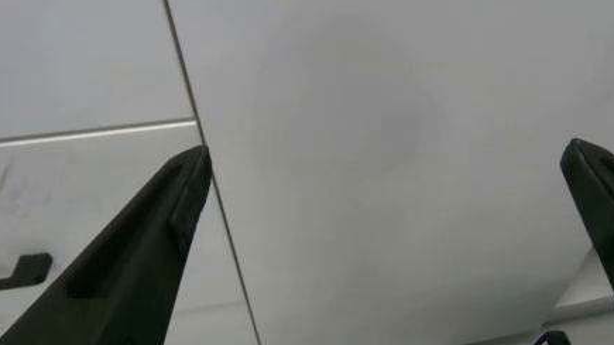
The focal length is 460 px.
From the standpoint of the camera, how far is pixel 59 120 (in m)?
0.273

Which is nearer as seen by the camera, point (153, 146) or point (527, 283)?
point (153, 146)

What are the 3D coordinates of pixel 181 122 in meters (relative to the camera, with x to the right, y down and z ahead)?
(-0.073, -0.029, 0.284)

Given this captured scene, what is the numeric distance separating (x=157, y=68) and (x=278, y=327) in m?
0.300

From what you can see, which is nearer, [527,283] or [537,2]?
[537,2]

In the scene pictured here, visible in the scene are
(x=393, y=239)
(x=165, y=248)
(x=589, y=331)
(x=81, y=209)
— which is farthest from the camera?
(x=589, y=331)

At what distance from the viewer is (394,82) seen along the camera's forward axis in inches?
11.13

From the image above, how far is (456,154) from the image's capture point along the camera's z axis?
33.6 centimetres

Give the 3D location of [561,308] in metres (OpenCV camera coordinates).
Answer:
(0.371, 0.199, 0.629)

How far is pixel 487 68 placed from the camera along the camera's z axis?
0.286m

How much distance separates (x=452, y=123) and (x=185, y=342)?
1.082 ft

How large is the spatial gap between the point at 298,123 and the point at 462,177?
146 mm

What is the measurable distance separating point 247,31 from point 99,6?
2.73 inches

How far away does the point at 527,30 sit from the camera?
0.888 ft

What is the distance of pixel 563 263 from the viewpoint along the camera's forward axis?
0.493 metres

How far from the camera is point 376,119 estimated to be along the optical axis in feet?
0.988

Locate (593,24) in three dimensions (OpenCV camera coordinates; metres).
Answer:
(0.181, -0.094, 0.275)

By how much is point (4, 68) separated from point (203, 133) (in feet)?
0.333

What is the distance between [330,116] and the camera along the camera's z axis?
0.294 meters

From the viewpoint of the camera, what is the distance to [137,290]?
8.8 cm

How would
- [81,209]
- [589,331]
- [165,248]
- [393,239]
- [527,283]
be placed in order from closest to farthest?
[165,248], [81,209], [393,239], [527,283], [589,331]

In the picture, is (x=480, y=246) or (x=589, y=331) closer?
(x=480, y=246)

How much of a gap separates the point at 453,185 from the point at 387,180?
0.060 meters
